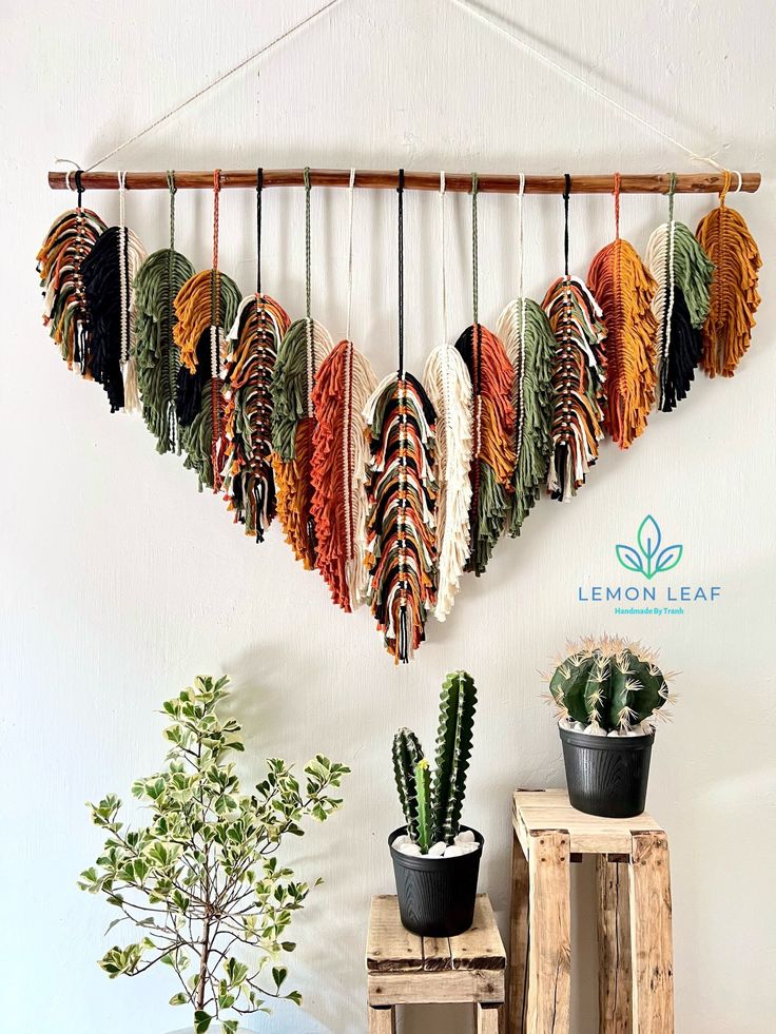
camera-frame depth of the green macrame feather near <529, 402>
152 centimeters
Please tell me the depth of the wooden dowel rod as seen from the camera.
154 centimeters
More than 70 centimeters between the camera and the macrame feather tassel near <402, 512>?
Yep
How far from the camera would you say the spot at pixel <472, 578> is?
157 centimeters
